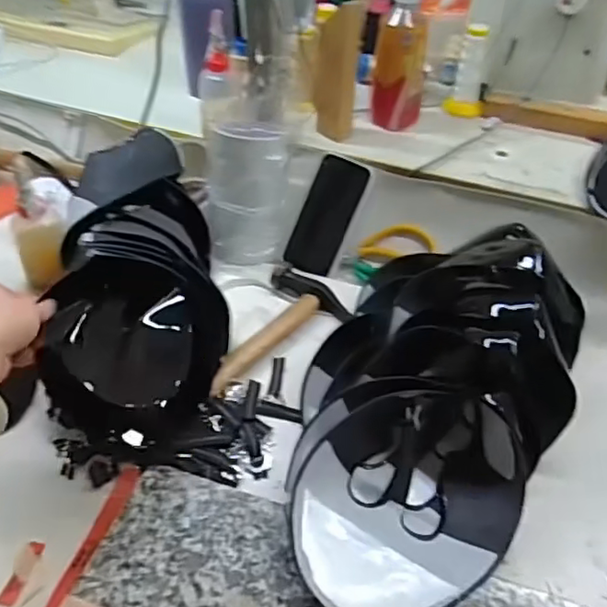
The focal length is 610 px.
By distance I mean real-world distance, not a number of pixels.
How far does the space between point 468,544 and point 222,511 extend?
0.206 meters

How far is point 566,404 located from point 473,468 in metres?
0.101

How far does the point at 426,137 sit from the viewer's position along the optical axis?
850 mm

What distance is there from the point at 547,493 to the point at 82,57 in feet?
3.235

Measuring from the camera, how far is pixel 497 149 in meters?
0.826

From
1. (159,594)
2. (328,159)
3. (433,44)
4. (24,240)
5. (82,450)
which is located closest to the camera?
(159,594)

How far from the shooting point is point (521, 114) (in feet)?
2.845

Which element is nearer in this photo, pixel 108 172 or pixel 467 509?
pixel 467 509

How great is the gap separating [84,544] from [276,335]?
0.284 m

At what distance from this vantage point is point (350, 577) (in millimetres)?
458

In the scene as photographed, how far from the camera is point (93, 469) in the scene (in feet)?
1.851

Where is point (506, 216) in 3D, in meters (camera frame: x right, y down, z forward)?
(0.251, -0.108, 0.751)

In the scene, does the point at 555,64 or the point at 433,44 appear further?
the point at 433,44

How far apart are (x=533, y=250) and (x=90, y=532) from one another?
0.478 meters

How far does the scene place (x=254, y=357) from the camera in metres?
0.659

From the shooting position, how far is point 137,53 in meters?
1.080

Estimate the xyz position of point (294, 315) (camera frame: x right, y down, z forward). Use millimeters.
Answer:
(-10, 14, 705)

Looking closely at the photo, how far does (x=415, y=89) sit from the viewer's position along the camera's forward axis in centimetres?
82.7

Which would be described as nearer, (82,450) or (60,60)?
(82,450)

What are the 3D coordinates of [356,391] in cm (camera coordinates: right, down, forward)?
(4.8, 7.9, 54.9)

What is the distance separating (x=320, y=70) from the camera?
79.4cm

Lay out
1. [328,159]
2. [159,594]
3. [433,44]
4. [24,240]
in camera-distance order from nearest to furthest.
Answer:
[159,594], [24,240], [328,159], [433,44]

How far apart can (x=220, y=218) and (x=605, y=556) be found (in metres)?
0.545
